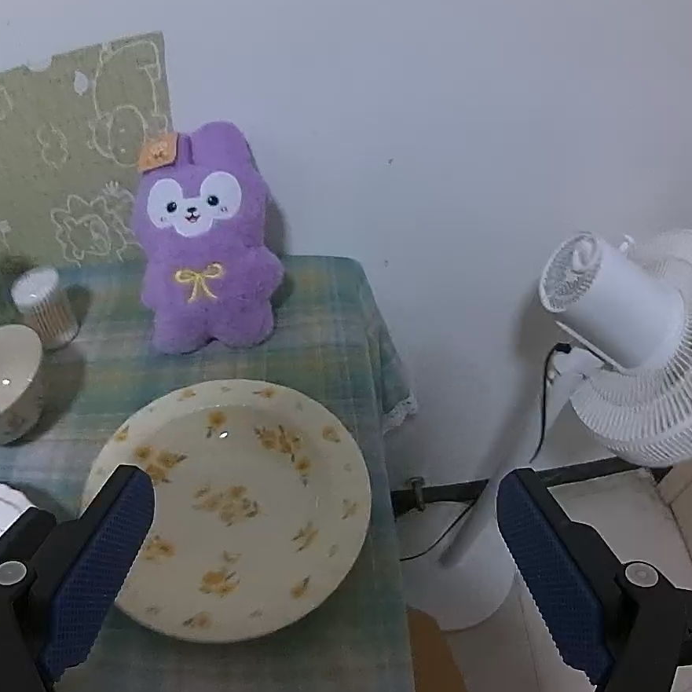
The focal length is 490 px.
Input: Is the purple plush small enough across to fit a 60 millimeters opening? (yes/no)
Output: no
Input: Roughly how far is the white floor fan located at (670, 323) from the purple plush located at (211, 276) in the actual scene?
Output: 461 millimeters
